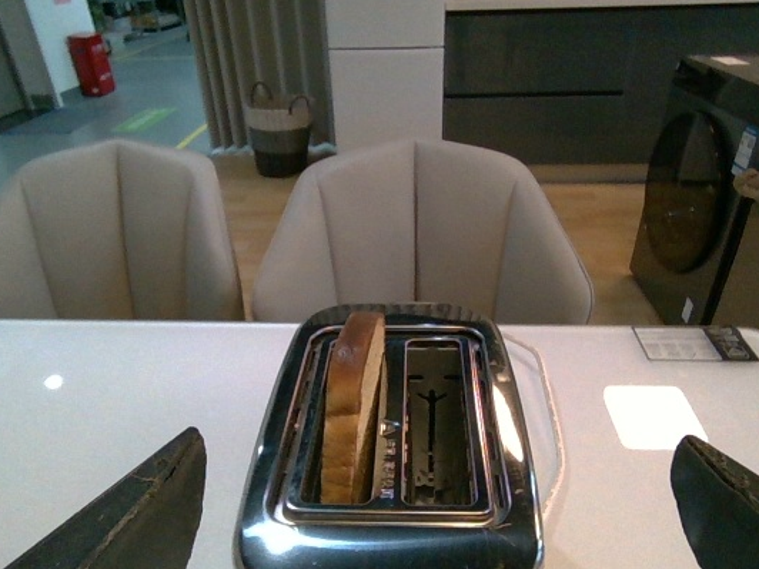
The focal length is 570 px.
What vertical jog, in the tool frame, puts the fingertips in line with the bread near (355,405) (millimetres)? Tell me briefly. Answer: Shift 117 mm down.
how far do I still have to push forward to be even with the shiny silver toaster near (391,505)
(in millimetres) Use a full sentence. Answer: Counting only the direction the gripper points, the shiny silver toaster near (391,505) is ahead of the jaw tips by 125 mm.
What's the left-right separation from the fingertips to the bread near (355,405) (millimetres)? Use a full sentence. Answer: The left/right displacement of the bread near (355,405) relative to the tool tip is 27 mm to the left.
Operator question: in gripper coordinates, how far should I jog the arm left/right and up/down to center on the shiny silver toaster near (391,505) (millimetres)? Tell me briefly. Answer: Move 8 mm to the left and 152 mm down.
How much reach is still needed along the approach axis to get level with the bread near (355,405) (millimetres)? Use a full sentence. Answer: Counting only the direction the gripper points, the bread near (355,405) is ahead of the jaw tips by 162 mm.
